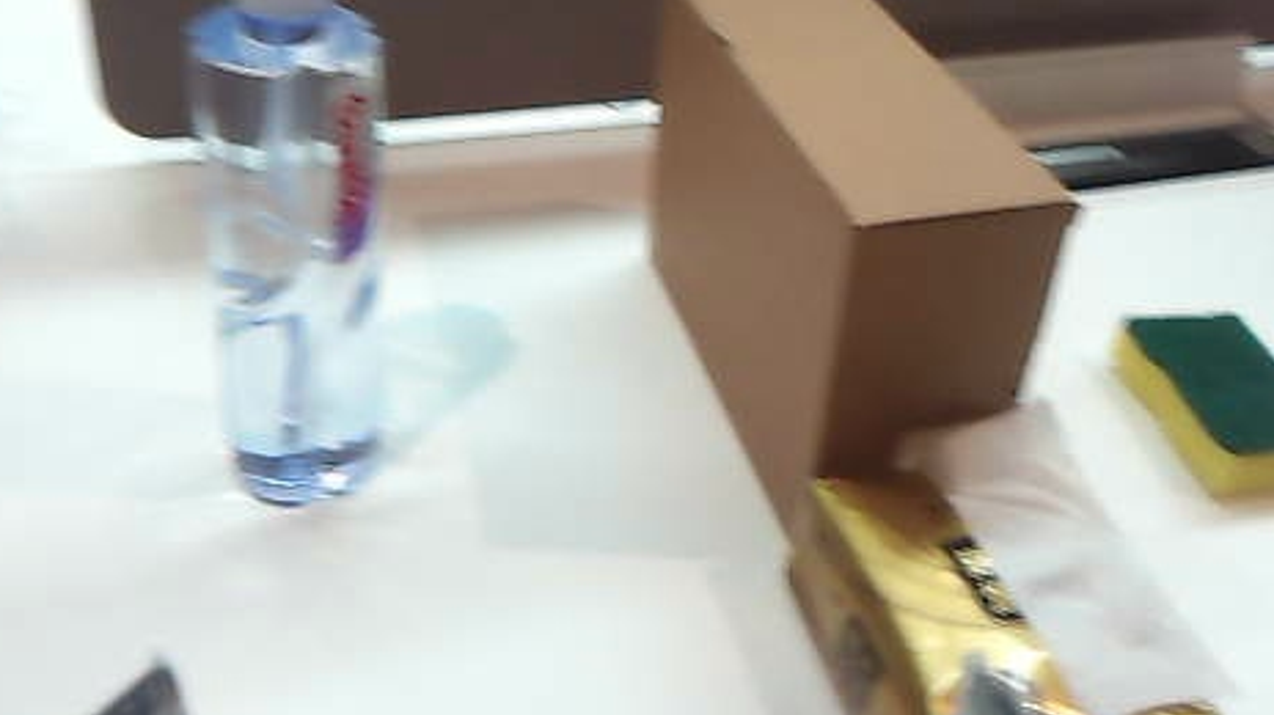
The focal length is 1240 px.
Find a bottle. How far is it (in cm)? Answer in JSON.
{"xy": [298, 243], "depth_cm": 46.2}
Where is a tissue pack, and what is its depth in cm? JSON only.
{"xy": [994, 628], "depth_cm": 42.7}
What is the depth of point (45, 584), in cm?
48.4
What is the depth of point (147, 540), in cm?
50.7
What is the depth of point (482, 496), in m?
0.545
